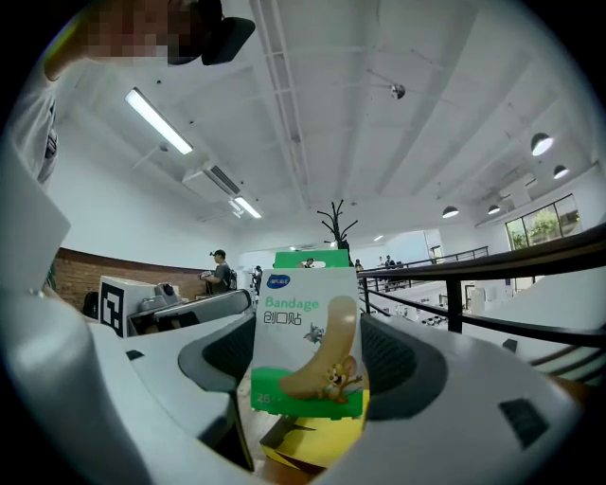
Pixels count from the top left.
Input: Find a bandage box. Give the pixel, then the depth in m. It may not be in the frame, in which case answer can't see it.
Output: (305, 355), 0.08 m
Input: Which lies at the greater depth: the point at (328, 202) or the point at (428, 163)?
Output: the point at (328, 202)
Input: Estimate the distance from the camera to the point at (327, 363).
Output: 0.07 m
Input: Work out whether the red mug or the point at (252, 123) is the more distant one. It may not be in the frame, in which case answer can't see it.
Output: can't see it
